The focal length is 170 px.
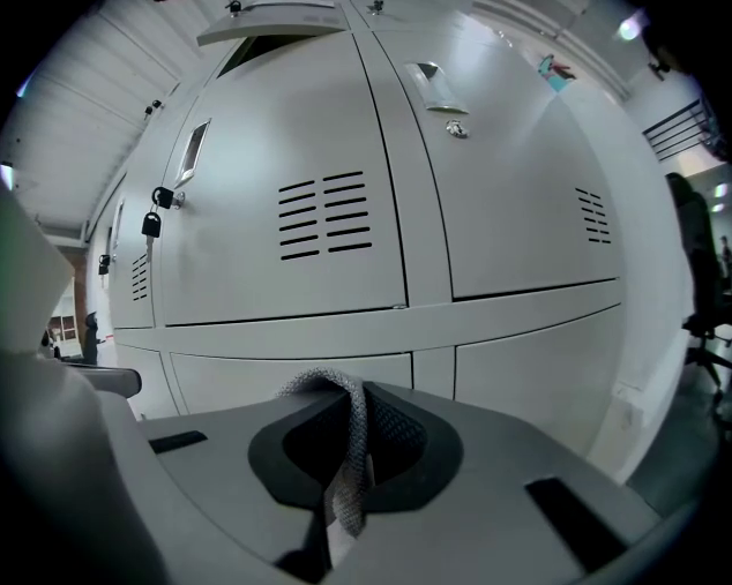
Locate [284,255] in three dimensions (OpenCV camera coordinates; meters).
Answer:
(-0.059, -0.027, 0.118)

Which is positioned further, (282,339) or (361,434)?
(282,339)

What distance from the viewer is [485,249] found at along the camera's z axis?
107mm

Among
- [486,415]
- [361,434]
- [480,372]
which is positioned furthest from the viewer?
[480,372]

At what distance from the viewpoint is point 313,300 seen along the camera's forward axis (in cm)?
11.7

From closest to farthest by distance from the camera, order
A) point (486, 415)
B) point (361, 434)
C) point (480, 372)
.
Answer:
1. point (486, 415)
2. point (361, 434)
3. point (480, 372)

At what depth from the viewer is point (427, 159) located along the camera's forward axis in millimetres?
109

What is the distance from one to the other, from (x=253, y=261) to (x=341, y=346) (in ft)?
0.305

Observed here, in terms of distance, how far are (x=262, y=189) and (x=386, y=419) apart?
7.16 inches

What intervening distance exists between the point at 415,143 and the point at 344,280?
0.121 m

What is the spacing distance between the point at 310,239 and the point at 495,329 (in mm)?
148

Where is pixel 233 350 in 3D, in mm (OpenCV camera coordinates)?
(-112, 49, 123)

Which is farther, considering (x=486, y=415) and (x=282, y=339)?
(x=282, y=339)

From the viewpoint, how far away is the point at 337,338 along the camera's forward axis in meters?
0.116

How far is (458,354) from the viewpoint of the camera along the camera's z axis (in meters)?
0.109

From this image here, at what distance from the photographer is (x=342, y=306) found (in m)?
0.115

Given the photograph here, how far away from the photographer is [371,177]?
0.370 feet

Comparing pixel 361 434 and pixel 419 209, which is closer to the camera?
pixel 361 434

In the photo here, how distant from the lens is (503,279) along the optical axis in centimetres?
10.6

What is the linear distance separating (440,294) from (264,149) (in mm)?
193

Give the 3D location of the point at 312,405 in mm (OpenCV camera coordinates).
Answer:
(-25, 53, 72)

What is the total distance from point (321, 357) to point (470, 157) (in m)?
0.192

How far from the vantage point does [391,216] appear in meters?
0.112
